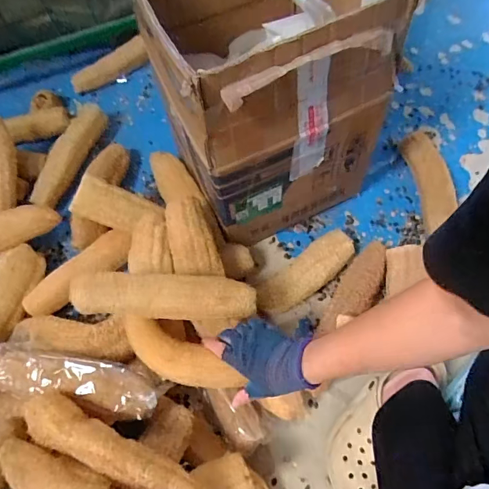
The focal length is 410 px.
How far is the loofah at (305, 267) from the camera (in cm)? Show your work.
Endpoints: (258, 309), (350, 238)
Physical size ≈ 21.5 cm
Apparent size = sqrt((350 - 258)^2 + (309 - 238)^2) = 116 px
Depth = focal length * physical size / apparent size = 410 * 21.5 / 116 = 76.0 cm
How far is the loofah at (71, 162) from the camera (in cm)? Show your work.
Endpoints: (98, 106), (36, 205)
Physical size ≈ 25.8 cm
Apparent size = sqrt((98 - 36)^2 + (205 - 106)^2) = 117 px
Depth = focal length * physical size / apparent size = 410 * 25.8 / 117 = 90.4 cm
